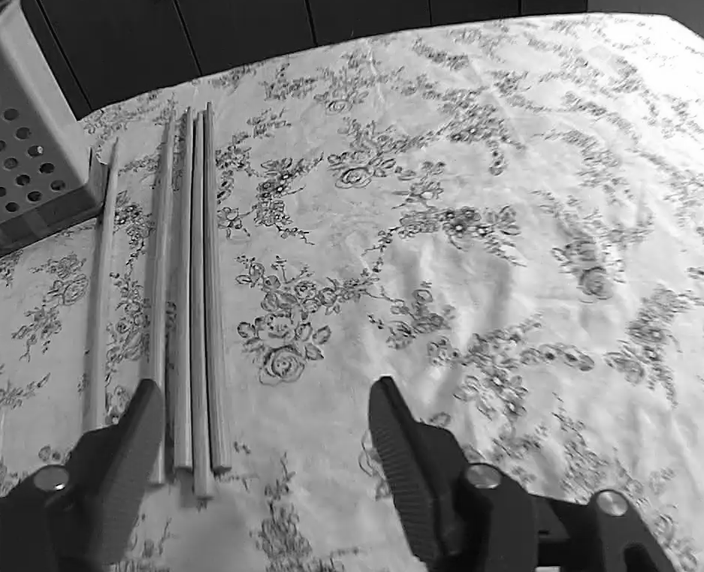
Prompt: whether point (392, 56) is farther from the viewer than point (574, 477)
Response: Yes

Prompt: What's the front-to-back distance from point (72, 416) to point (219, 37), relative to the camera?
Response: Around 102.9 centimeters

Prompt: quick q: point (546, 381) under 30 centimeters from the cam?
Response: Yes

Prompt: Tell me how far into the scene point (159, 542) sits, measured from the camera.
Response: Around 14.1 centimeters

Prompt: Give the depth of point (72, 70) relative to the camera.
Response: Around 108.8 centimeters

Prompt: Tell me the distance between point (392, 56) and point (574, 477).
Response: Around 32.3 centimeters

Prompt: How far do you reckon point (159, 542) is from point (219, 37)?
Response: Around 138.9 centimeters

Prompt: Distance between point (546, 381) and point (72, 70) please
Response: Around 145.6 centimeters

